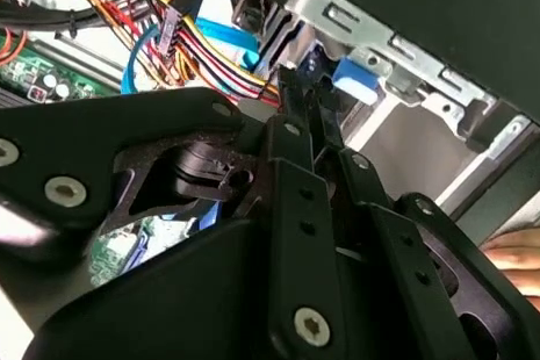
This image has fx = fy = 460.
[request] Planning a pinch grasp on the blue plastic latch at (351, 78): how wide is it? Answer in a sentence.
[reply] The estimated width of the blue plastic latch at (351, 78) is 1.1 cm.
[request] Tell me how far into the scene the blue plastic latch at (351, 78) sits, measured from the camera. Answer in a sentence.
[reply] Judging by eye, the blue plastic latch at (351, 78) is 16.2 cm from the camera.
[request] Let me know the length of the blue plastic latch at (351, 78). Answer in a sentence.
[reply] The longest measurement of the blue plastic latch at (351, 78) is around 1.7 cm.
